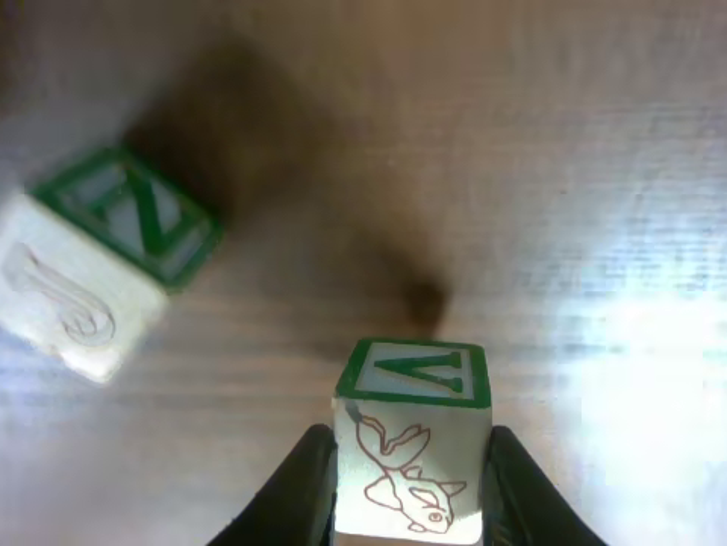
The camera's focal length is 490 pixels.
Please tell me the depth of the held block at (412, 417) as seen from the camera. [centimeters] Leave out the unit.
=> 8.3
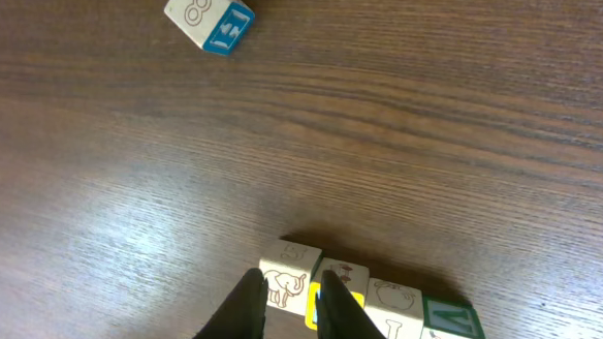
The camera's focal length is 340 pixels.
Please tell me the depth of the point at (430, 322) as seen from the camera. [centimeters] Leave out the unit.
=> 17.4
